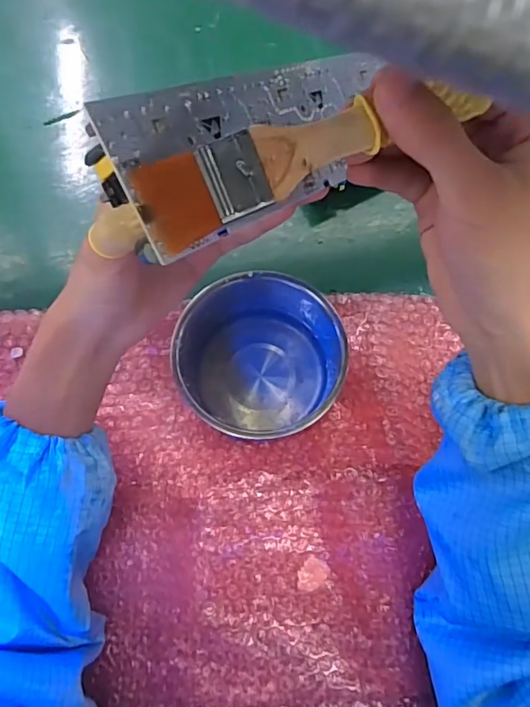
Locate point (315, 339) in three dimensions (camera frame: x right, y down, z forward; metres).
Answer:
(0.041, -0.011, 0.411)

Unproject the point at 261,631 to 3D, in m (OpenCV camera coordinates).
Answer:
(-0.003, 0.198, 0.361)

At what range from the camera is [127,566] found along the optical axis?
375mm

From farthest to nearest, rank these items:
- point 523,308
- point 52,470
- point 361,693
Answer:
point 361,693
point 52,470
point 523,308

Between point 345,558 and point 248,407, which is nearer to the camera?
point 345,558

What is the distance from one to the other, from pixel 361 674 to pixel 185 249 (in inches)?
12.63

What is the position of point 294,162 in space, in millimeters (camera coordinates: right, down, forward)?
(11, -74, 197)

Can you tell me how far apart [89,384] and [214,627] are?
0.194 metres

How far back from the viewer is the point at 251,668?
0.353m

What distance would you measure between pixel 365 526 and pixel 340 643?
0.285 feet

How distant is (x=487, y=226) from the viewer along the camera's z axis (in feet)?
0.652

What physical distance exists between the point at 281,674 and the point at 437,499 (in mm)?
171

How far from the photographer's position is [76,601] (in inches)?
11.64

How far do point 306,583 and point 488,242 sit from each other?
277mm

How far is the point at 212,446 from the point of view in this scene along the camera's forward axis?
0.395 meters

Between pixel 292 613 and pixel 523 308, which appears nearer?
pixel 523 308

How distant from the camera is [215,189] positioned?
0.195 m

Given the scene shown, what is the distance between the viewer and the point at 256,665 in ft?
1.160

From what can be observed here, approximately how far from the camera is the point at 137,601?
14.54 inches

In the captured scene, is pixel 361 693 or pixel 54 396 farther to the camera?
pixel 361 693

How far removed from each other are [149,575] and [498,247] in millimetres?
321

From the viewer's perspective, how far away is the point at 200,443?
394 mm

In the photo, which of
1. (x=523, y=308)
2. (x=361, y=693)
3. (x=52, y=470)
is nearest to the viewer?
(x=523, y=308)
